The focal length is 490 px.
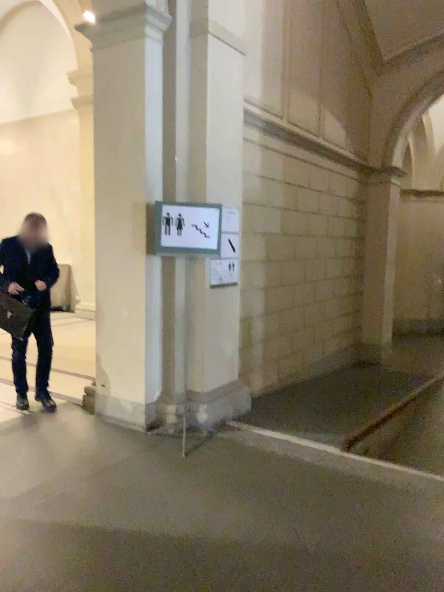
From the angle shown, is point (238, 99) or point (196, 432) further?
point (238, 99)

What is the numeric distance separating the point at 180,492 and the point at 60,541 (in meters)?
0.77

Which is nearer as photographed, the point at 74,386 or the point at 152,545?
the point at 152,545

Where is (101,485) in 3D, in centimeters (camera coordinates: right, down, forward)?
(-75, 119, 306)

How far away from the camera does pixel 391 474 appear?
10.7ft

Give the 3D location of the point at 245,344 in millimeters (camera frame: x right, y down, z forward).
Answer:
(220, 499, 4875)

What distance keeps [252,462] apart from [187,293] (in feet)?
4.51

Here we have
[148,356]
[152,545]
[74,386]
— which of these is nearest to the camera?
[152,545]

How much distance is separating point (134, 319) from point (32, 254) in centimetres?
111

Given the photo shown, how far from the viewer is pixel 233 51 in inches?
162

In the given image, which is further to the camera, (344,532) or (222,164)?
(222,164)

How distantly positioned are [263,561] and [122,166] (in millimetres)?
2905

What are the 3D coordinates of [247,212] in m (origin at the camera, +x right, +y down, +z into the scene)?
(0.24, -0.81, 4.87)

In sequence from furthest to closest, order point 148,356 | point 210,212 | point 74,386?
point 74,386 > point 148,356 > point 210,212

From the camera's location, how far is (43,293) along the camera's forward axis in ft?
14.0

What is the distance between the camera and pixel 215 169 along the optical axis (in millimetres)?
4039

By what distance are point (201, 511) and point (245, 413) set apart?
5.37 ft

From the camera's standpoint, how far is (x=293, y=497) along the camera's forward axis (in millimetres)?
2967

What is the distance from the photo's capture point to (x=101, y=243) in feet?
13.2

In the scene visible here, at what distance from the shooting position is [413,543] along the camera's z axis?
2.51 m

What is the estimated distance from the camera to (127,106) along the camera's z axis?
3.82 metres

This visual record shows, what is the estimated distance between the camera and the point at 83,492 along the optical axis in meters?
2.97

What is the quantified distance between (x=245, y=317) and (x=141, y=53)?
8.16 ft
